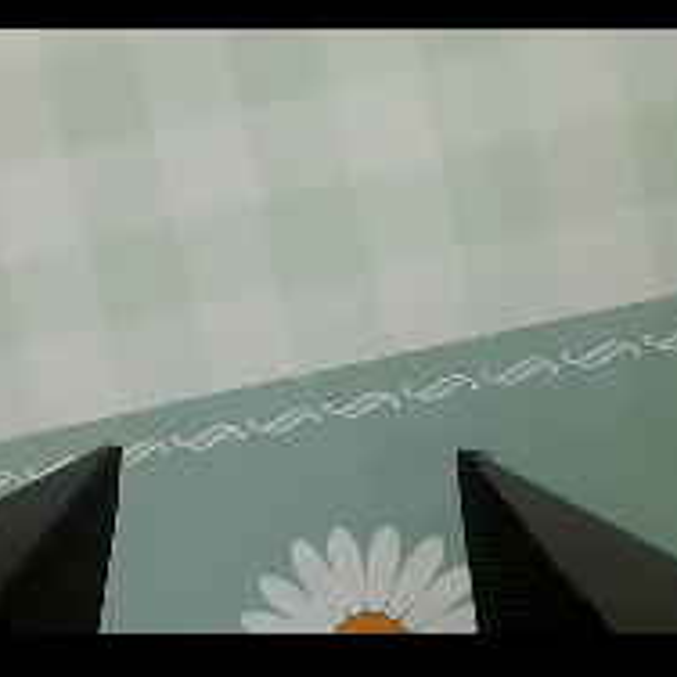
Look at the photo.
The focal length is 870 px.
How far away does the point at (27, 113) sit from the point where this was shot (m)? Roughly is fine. 0.36 m
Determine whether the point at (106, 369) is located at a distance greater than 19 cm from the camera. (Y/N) Y
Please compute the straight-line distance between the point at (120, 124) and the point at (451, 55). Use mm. 141 mm
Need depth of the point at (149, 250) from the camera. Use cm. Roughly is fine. 37 cm
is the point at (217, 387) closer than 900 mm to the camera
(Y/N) Y
